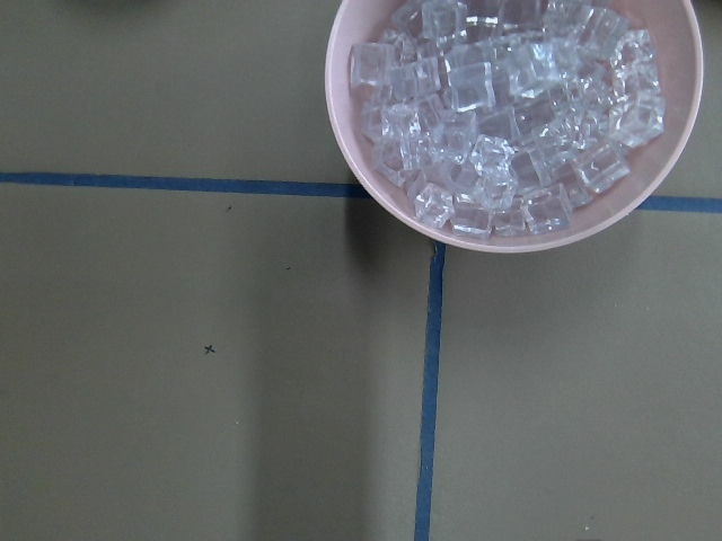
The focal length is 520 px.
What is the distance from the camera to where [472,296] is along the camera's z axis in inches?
14.90

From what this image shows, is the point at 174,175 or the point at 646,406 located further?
the point at 174,175

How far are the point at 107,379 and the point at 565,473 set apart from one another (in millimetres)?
348

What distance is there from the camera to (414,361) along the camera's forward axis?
1.249 feet

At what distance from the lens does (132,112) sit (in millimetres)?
412

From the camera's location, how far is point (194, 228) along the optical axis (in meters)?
0.403

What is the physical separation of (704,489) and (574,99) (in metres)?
0.279

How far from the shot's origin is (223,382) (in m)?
0.395

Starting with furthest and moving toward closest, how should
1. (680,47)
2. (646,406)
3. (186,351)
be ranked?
(186,351), (646,406), (680,47)

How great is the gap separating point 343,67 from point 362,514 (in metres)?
0.309

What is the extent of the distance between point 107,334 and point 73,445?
0.091 meters

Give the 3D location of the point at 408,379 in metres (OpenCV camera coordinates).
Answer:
(0.034, 0.081, 0.381)

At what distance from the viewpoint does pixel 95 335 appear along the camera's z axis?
0.407m

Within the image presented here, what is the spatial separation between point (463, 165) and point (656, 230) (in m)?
0.156

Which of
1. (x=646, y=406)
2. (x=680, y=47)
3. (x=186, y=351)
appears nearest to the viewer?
(x=680, y=47)

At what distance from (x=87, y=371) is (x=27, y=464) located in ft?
0.291

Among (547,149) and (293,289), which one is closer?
(547,149)

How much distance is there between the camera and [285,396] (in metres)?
0.390

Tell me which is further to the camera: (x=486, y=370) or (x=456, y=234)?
(x=486, y=370)

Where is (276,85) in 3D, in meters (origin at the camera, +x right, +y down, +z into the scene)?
(-0.066, -0.141, 0.401)

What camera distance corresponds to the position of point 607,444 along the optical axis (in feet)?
1.196

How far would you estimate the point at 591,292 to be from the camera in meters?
0.370

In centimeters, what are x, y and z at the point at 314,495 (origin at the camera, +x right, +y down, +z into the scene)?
(-3.6, 16.7, 38.4)
